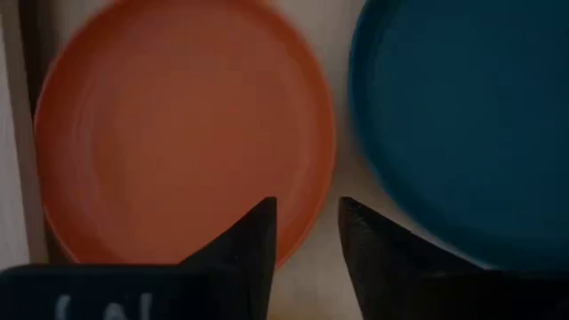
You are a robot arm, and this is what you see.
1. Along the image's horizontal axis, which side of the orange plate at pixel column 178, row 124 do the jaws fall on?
Right.
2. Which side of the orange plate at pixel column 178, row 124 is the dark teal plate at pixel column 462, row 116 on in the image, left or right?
Right.
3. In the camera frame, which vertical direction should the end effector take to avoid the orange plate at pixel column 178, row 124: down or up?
Down.
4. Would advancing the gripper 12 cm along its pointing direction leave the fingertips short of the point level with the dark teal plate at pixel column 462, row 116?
Nope.
